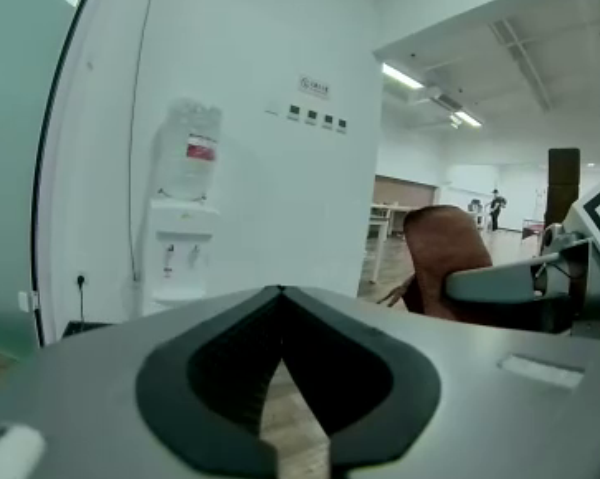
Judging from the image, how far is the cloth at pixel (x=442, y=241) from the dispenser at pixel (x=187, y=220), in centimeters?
roughly 94.3 centimeters
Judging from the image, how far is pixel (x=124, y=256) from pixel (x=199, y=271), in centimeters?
roughly 43.8 centimeters
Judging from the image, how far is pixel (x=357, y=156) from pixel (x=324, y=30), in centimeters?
roughly 91.9 centimeters
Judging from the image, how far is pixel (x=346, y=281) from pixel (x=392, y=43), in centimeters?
roughly 182.0 centimeters
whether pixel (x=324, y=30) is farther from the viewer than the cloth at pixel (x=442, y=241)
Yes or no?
yes
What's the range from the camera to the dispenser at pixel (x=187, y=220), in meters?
roughly 0.965 meters
